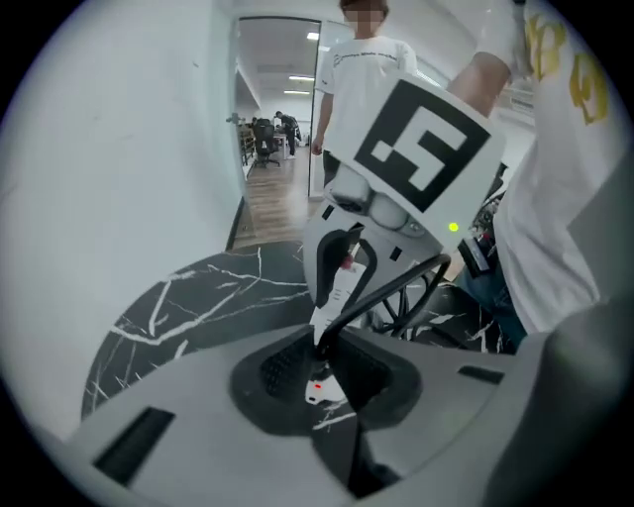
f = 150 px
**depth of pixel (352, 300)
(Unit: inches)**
5.6in

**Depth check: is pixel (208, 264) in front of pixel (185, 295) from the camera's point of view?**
no

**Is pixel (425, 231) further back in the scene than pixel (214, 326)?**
no

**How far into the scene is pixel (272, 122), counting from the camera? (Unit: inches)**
112.9in

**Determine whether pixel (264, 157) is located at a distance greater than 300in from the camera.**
no

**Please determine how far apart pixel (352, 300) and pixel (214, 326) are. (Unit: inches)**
7.2in

